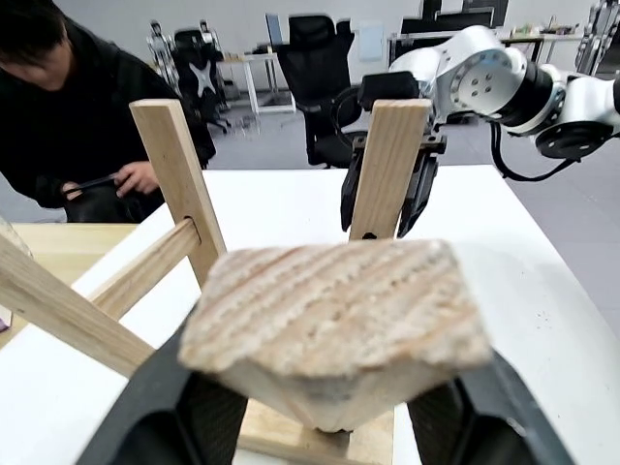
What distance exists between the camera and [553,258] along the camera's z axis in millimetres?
383

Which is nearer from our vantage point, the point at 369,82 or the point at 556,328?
the point at 369,82

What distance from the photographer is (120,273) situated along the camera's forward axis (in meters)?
0.172

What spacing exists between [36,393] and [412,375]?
399 millimetres

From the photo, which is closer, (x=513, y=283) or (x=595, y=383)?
(x=595, y=383)

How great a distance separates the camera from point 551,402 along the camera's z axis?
249mm

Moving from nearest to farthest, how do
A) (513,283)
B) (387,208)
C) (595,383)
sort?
(387,208) < (595,383) < (513,283)

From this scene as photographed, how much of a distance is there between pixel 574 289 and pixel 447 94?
0.271 metres

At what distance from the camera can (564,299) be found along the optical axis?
334 millimetres

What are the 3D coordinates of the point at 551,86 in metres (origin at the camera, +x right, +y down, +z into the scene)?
(0.227, -0.164, 0.285)

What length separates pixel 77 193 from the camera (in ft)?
2.739

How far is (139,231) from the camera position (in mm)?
520

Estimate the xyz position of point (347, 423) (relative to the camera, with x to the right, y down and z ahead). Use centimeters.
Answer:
(1.0, 5.8, 10.0)

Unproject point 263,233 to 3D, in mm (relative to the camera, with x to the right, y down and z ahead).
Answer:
(-93, -34, 487)

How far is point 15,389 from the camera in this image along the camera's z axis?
29.3cm

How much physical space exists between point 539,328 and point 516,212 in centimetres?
22.8

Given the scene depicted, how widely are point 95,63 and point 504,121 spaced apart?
0.999 metres

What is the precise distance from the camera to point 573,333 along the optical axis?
0.990 ft

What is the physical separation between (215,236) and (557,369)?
0.328m

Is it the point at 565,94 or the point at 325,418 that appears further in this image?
the point at 565,94

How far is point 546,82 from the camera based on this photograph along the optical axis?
28.1 centimetres

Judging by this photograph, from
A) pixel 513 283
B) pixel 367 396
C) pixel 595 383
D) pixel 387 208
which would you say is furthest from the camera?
pixel 513 283

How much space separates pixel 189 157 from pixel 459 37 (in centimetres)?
26.7
